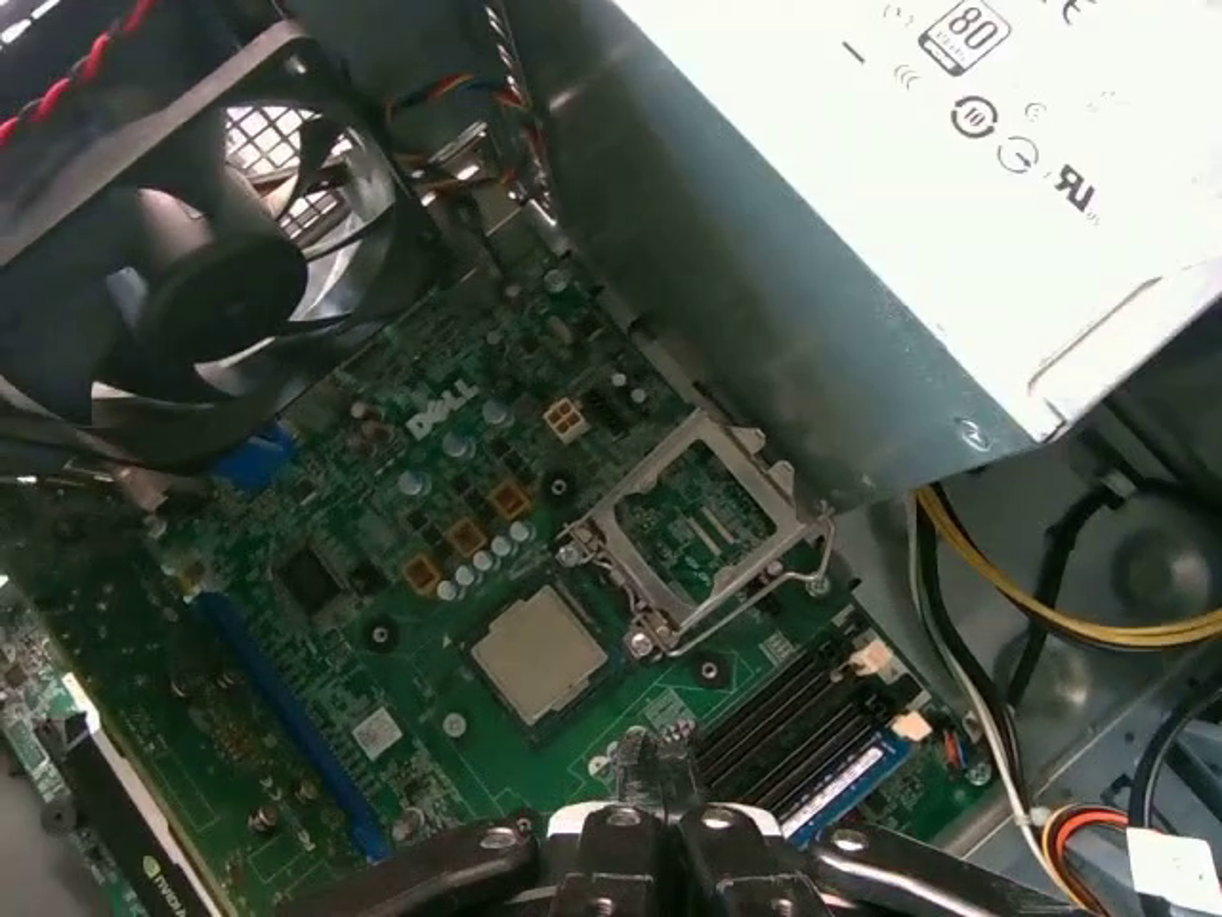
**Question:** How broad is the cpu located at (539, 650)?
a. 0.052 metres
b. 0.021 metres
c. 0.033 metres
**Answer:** c. 0.033 metres

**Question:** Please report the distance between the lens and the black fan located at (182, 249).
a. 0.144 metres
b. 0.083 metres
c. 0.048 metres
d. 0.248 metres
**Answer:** a. 0.144 metres

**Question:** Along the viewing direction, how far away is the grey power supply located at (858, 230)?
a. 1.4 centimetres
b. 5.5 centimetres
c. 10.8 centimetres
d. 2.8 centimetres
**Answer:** c. 10.8 centimetres

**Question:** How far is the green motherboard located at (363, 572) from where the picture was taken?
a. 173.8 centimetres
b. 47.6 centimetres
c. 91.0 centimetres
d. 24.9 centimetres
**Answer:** d. 24.9 centimetres

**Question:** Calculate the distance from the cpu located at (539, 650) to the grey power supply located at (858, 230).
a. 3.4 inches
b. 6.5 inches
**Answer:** b. 6.5 inches

